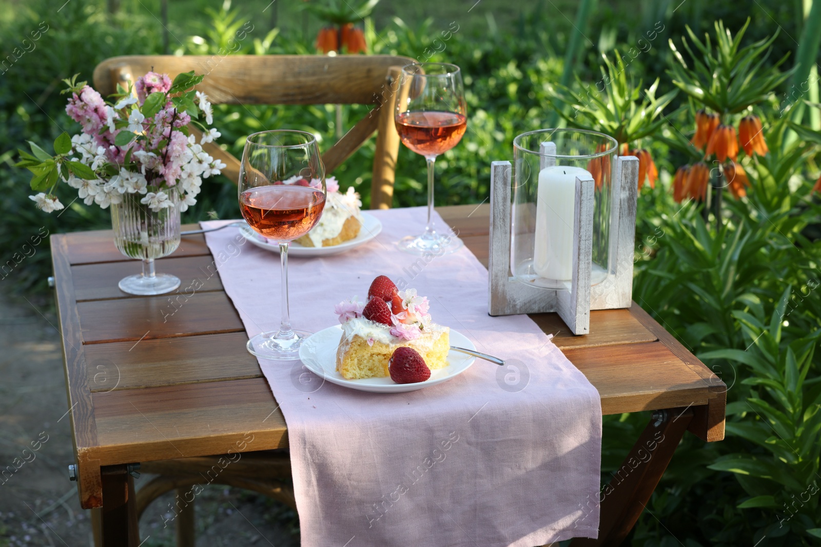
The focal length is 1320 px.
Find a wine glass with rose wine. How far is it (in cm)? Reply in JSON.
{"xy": [281, 211], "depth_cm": 121.1}
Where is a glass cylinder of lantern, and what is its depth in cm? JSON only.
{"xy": [556, 204], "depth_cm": 128.1}
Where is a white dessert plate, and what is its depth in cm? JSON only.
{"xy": [326, 364], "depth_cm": 120.1}
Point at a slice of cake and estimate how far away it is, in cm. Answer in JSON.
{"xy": [388, 331], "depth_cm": 118.4}
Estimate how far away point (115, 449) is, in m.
1.103
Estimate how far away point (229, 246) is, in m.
1.518
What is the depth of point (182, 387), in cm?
119.6
